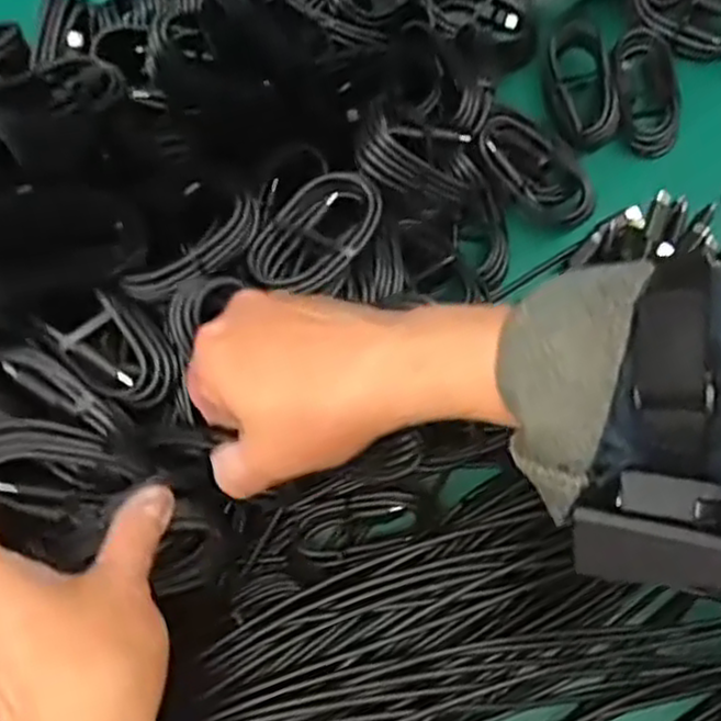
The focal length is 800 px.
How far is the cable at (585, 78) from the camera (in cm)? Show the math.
Edge pixels: (565, 25), (594, 150)
Actual size ≈ 7.6 cm
Size in pixels = sqrt((594 - 565)^2 + (150 - 25)^2) = 128 px
Depth = focal length * actual size / size in pixels = 800 * 7.6 / 128 = 47.5 cm
